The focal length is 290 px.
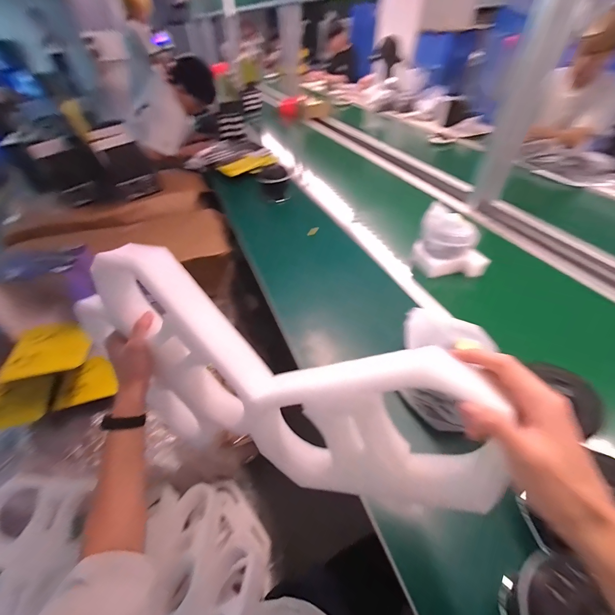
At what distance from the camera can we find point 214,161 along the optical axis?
1330 mm

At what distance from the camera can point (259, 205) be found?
4.028 ft

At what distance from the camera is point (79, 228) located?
40.62 inches

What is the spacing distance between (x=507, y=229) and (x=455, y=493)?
39.77 inches

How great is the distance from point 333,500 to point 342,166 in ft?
5.62

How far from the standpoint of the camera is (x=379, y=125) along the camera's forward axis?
2085 mm

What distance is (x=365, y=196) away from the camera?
189.2cm

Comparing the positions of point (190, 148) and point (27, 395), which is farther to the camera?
point (190, 148)

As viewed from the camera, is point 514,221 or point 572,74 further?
point 572,74

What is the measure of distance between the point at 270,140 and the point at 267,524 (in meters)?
2.60

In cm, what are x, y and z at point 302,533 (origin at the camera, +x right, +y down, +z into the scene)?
(-1.6, 73.0, 93.4)

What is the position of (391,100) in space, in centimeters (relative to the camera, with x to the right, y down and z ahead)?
(58.0, -142.5, 199.4)

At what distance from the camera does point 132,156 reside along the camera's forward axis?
1.12 meters

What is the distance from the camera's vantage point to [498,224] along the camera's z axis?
101.4 centimetres

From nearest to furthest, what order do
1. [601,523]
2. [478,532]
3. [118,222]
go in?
1. [601,523]
2. [478,532]
3. [118,222]

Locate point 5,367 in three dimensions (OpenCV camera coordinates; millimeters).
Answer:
(-662, 131, 634)

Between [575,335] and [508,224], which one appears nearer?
[575,335]

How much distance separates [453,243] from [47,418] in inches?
44.25

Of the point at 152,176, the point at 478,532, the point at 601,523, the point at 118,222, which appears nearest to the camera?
the point at 601,523

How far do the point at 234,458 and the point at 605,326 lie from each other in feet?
3.65

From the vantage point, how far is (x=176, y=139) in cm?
147.1

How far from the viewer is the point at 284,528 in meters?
0.94

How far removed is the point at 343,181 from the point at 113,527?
6.369ft
